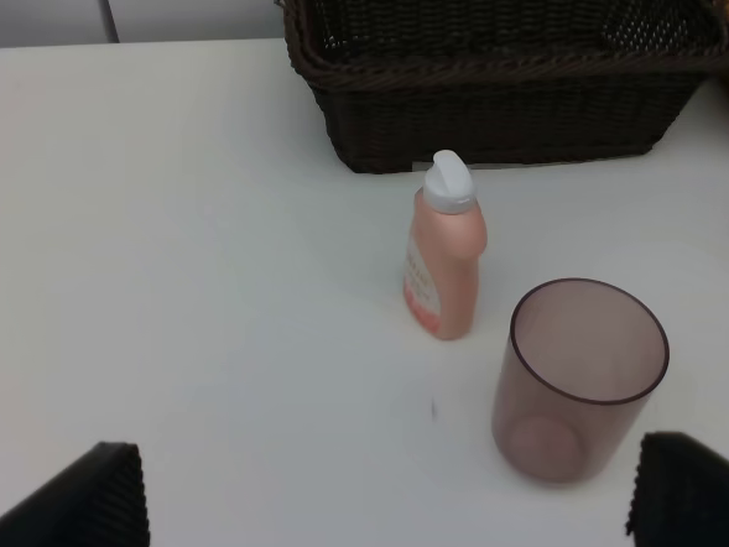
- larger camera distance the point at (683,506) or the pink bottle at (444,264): The pink bottle at (444,264).
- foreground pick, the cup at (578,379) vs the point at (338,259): The cup at (578,379).
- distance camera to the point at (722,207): 54 cm.
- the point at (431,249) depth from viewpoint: 42 cm.
